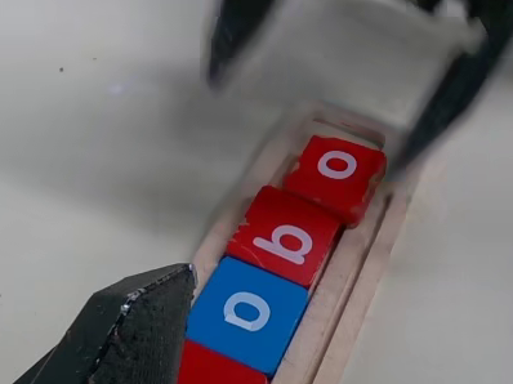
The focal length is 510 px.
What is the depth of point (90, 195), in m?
0.177
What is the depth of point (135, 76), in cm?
21.0
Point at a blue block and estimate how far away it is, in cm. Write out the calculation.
Position in the image: (248, 311)
Edge pixels: (203, 292), (291, 334)
Span in the image = √((291 − 203)² + (334 − 292)²) = 98 px
Actual span ≈ 3.1 cm
Distance = focal length × actual span ÷ span in the image = 510 × 3.1 ÷ 98 = 16.1 cm
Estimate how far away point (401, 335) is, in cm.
16.6
